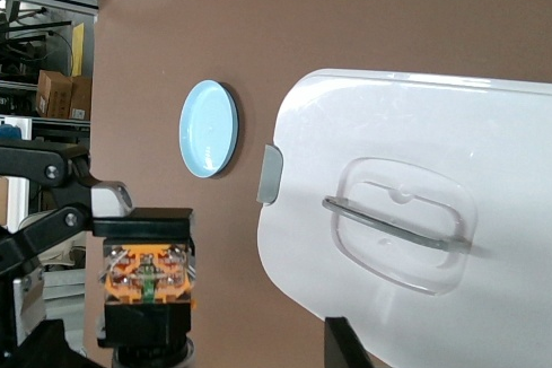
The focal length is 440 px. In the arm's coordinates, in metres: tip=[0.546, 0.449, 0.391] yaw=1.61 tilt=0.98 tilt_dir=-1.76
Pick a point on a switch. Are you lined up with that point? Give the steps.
Switch: at (148, 282)
Going straight down, the gripper lands at: (488, 261)
Offset right in the picture ≈ -0.019 m
Offset up in the picture ≈ 0.014 m (measured parallel to the ground, though from here the point appears below the landing spot)
Picture right, in the arm's axes = (cos(yaw), sin(yaw)) = (cos(1.61), sin(1.61)) = (-0.039, 0.999)
Picture up, in the arm's axes = (-sin(yaw), cos(yaw)) = (-0.999, -0.039)
Move = offset right × picture right + offset up × picture up = -0.019 × (-0.039, 0.999) + 0.014 × (-0.999, -0.039) = (-0.013, -0.020) m
New position = tip + move = (0.546, 0.449) + (-0.013, -0.020) = (0.533, 0.429) m
Length of the move = √((-0.013)² + (-0.020)²) = 0.024 m
Lined up (within 0.02 m)? 0.024 ≥ 0.02, so no
